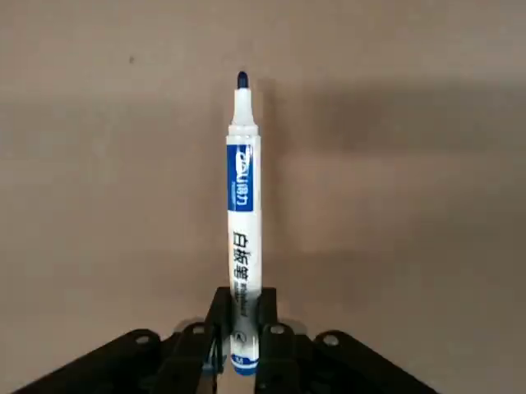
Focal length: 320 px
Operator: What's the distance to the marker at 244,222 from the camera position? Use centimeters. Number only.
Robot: 13.3
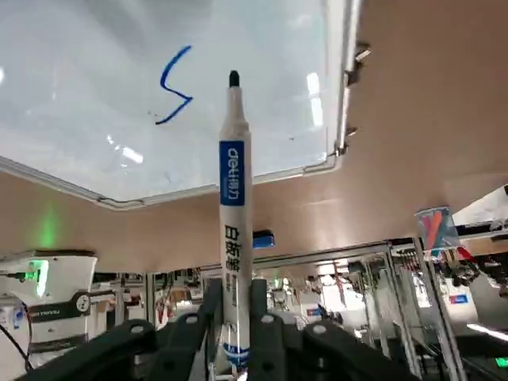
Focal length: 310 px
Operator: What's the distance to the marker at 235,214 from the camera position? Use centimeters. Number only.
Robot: 13.0
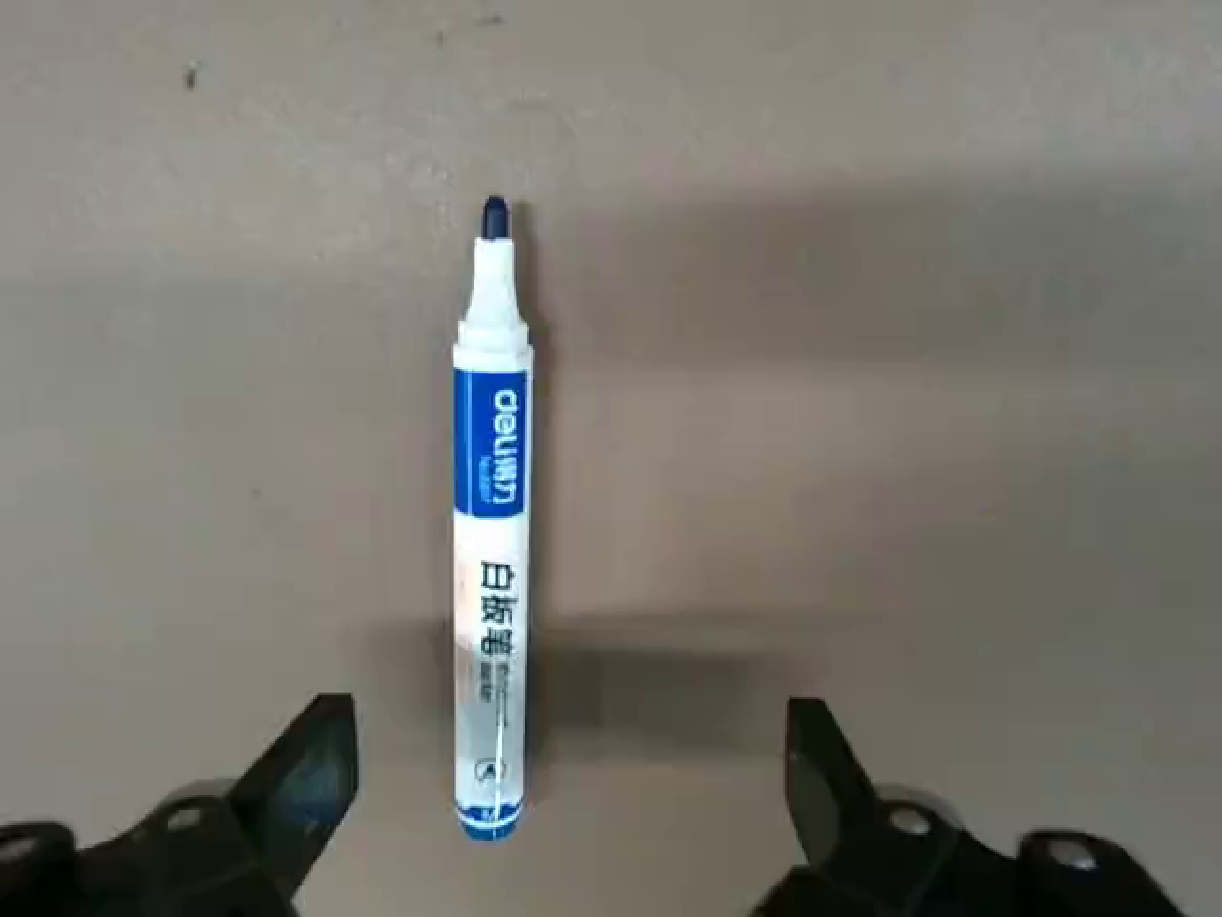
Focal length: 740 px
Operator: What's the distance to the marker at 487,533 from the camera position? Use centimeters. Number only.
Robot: 14.4
